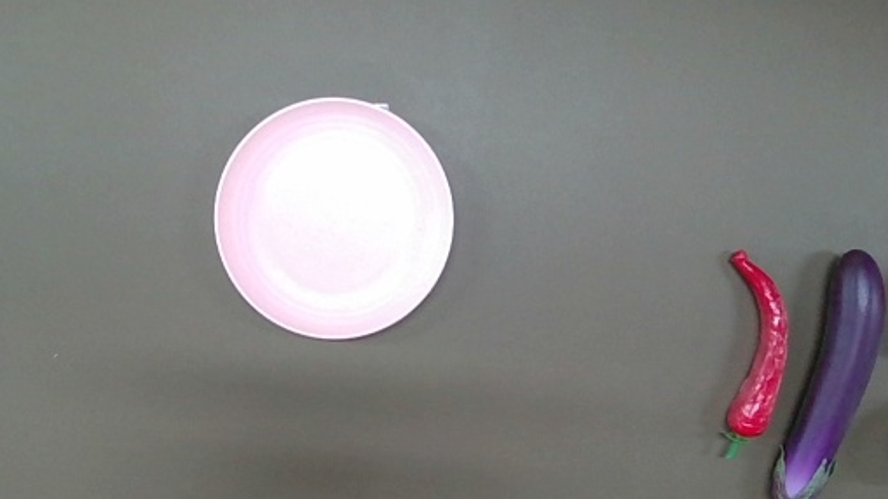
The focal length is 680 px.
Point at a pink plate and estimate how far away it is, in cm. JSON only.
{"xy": [335, 205], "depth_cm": 57.1}
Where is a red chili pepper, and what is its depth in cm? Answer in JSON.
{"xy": [754, 405], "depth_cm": 56.0}
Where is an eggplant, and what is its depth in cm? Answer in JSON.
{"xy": [853, 300], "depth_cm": 54.2}
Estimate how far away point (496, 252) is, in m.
0.581
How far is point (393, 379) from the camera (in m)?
0.595
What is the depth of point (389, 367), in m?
0.594
